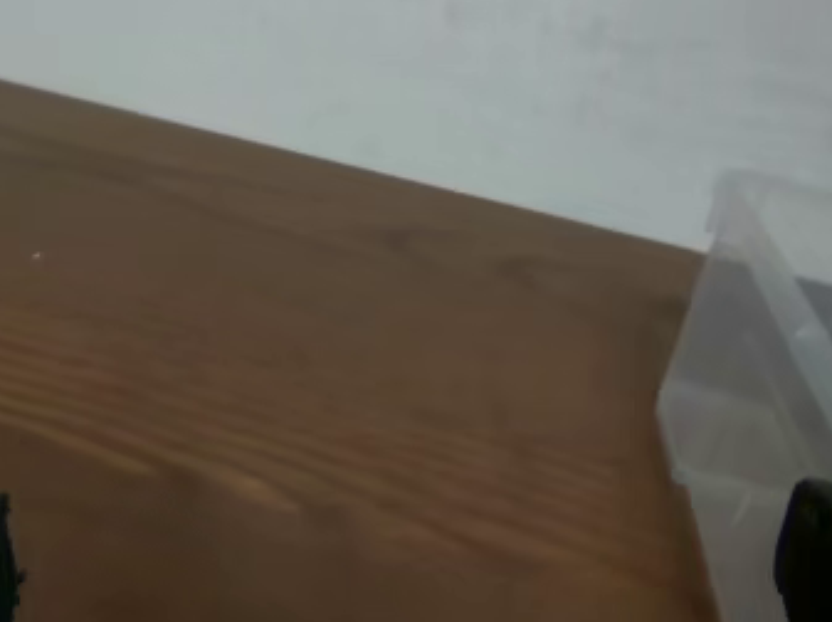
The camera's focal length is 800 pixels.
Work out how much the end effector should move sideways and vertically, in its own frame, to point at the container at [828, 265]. right by 235 mm, down by 122 mm
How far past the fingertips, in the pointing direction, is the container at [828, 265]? 300 mm
